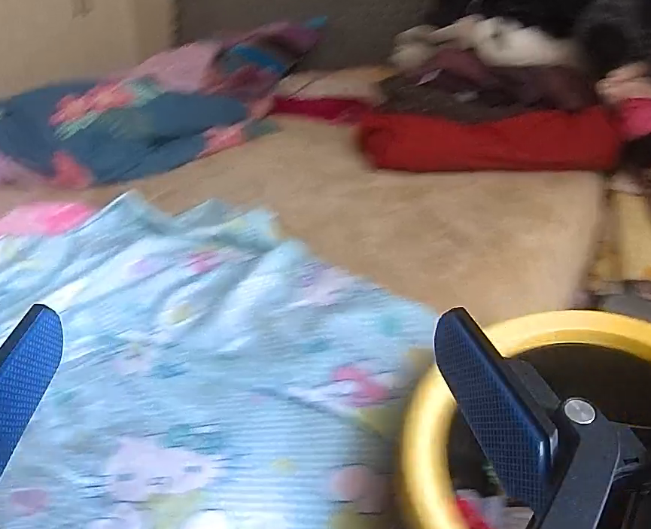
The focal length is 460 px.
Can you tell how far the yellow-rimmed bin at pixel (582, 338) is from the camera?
347 mm
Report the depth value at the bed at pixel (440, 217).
642 mm
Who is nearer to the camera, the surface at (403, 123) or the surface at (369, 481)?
the surface at (369, 481)
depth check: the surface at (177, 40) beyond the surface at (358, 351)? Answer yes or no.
yes
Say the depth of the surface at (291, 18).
1679 mm
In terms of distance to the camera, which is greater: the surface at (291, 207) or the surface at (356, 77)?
the surface at (356, 77)
